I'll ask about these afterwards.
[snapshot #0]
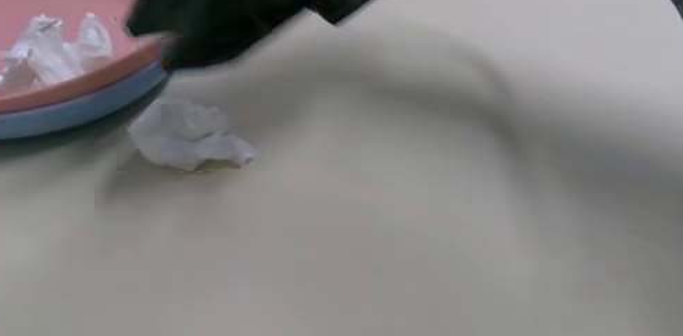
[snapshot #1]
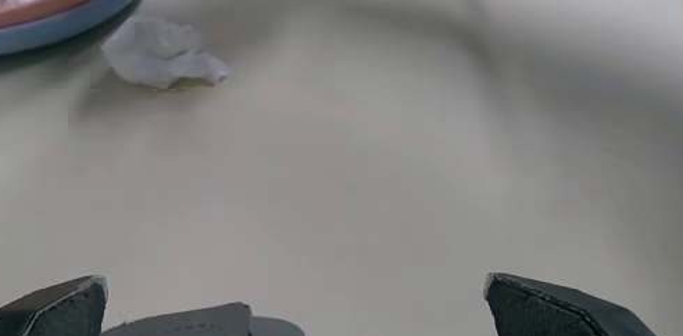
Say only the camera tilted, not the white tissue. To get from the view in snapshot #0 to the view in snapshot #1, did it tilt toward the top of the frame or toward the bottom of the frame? toward the bottom of the frame
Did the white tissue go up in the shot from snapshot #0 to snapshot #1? yes
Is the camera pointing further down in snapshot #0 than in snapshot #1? no
